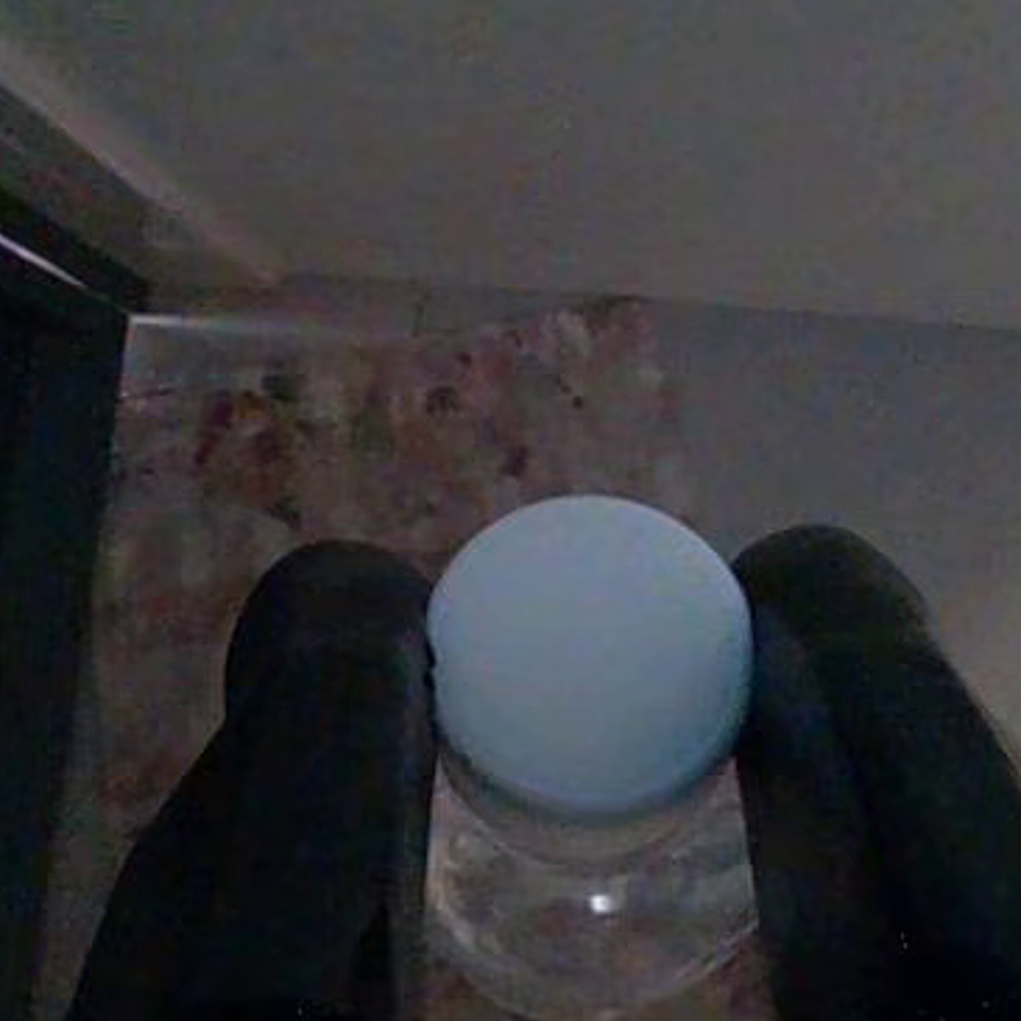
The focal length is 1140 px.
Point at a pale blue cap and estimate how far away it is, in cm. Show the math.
Location: (587, 651)
Endpoints: (588, 497), (588, 813)
Span in the image = 813 - 497 = 316 px
Physical span ~ 2.6 cm
Depth = focal length * physical span / span in the image = 1140 * 2.6 / 316 = 9.4 cm
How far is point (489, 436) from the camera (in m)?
0.66
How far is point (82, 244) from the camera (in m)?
0.63
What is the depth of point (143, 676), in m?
0.68
